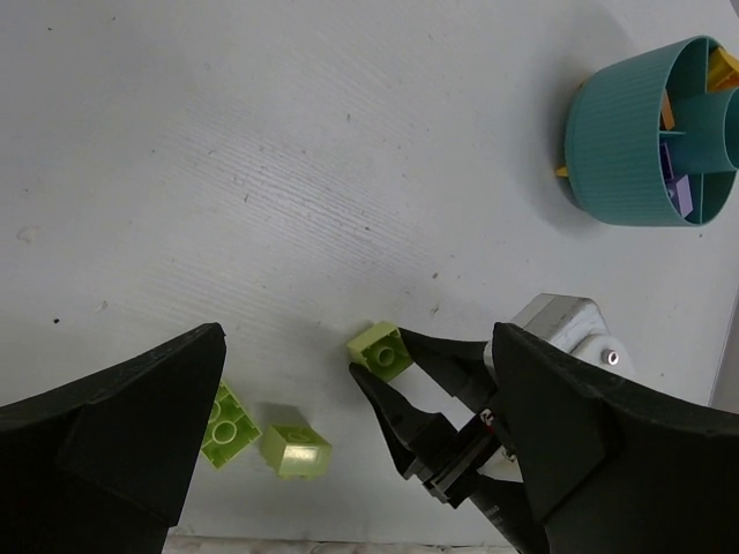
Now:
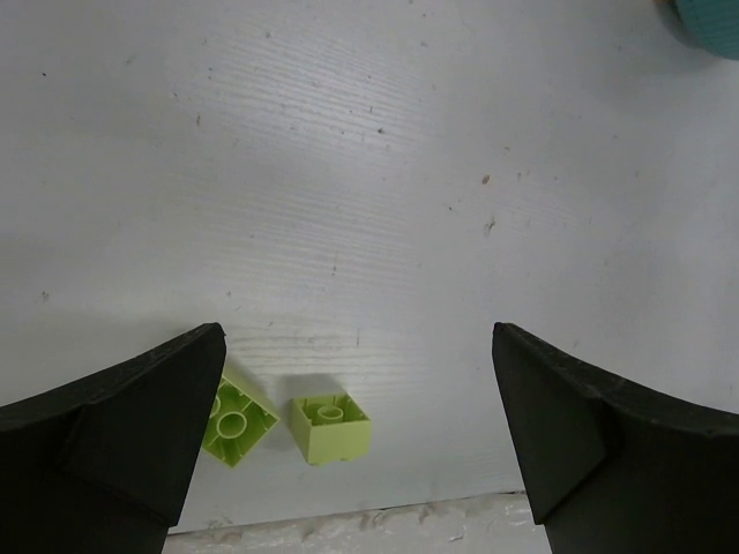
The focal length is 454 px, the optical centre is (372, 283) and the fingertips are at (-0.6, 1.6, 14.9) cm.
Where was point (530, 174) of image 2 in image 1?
[466, 277]
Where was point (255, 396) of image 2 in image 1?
[246, 411]
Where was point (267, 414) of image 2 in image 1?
[253, 428]
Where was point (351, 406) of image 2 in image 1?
[315, 435]
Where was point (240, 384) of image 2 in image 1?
[236, 397]
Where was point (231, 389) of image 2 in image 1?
[229, 400]
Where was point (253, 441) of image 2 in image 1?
[238, 449]
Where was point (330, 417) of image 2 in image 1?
[299, 439]
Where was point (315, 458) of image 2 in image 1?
[284, 471]
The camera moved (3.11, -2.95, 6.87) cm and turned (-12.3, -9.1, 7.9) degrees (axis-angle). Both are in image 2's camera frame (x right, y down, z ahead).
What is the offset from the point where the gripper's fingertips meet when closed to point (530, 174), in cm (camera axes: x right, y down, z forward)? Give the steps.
In image 1: (466, 277)
Lens distortion: small
Corrected for the turn = (466, 277) rotated by (12.3, 9.1, -7.9) degrees = (540, 156)
Disparity in y = 156 - 174 = -18 px
Pixels from centre = 156 - 283 = -127 px
Depth = (focal length * move down - pixels from centre * move ahead) / disparity = (454 * (-2.95) - (-127) * 6.87) / (-18) = (-1339.3 - (-872.49)) / (-18) = -466.81 / (-18) = 25.9 cm
Right of the camera = (x - centre x) * depth / focal length = (530 - 372) * 25.9 / 454 = 9.0 cm
Down from the camera = (y - centre y) * depth / focal length = (174 - 283) * 25.9 / 454 = -6.2 cm
Offset = (right, down, depth) - fingertips = (9.0, -6.2, 25.9) - (-0.6, 1.6, 14.9) = (9.6, -7.8, 11.0) cm
Between the fingers? no
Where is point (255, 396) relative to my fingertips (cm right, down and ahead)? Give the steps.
In image 1: (246, 411)
Lens distortion: small
Corrected for the turn = (246, 411) rotated by (12.3, 9.1, -7.9) degrees = (335, 318)
Disparity in x = 335 - 255 = 80 px
Pixels from centre = 335 - 372 = -37 px
Depth = (focal length * move right - pixels from centre * move ahead) / disparity = (454 * 3.11 - (-37) * 6.87) / 80 = (1411.94 - (-254.19)) / 80 = 1666.13 / 80 = 20.8 cm
Right of the camera = (x - centre x) * depth / focal length = (255 - 372) * 20.8 / 454 = -5.4 cm
Down from the camera = (y - centre y) * depth / focal length = (396 - 283) * 20.8 / 454 = 5.2 cm
Offset = (right, down, depth) - fingertips = (-5.4, 5.2, 20.8) - (-0.6, 1.6, 14.9) = (-4.8, 3.6, 5.9) cm
Between the fingers? no
